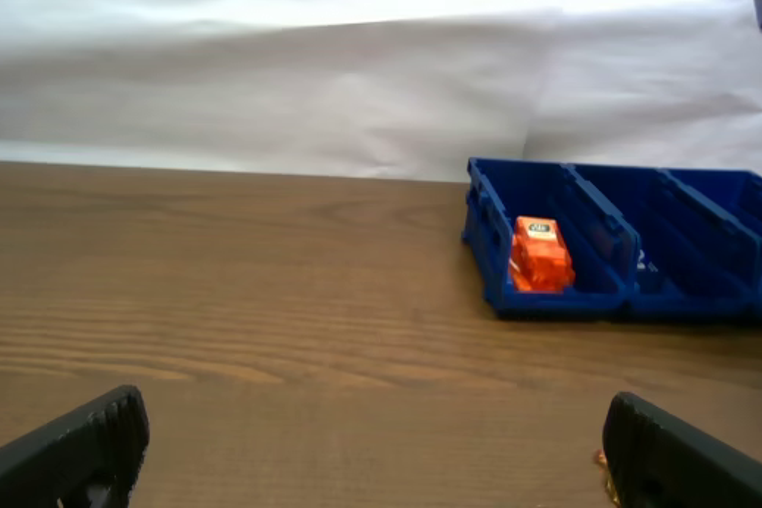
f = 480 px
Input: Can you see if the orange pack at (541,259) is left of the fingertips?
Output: no
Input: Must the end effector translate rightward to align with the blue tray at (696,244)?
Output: yes
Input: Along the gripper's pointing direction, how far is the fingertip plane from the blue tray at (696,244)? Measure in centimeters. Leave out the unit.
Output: 32.7
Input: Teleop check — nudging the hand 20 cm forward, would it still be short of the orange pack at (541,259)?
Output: yes
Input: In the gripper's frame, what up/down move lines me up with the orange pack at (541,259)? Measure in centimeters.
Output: 11.3 down
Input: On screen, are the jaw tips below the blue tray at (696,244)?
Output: yes
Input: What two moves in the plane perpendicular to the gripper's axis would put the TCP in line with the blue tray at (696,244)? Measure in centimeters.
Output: 27.6 right, then 11.5 down
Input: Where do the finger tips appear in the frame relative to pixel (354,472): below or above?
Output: above
